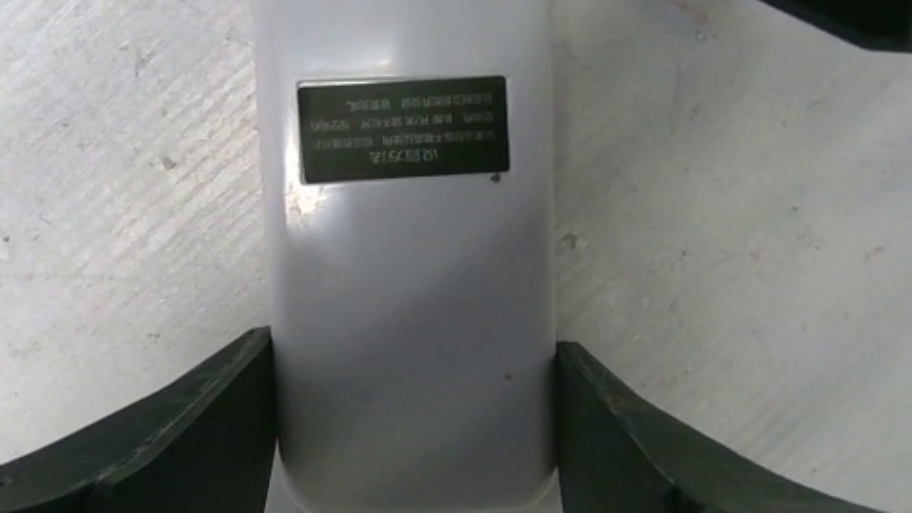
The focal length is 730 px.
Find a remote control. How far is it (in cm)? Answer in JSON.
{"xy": [411, 249], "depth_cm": 13.2}
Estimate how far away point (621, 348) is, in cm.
15.9
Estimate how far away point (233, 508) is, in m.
0.115
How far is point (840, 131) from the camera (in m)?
0.154
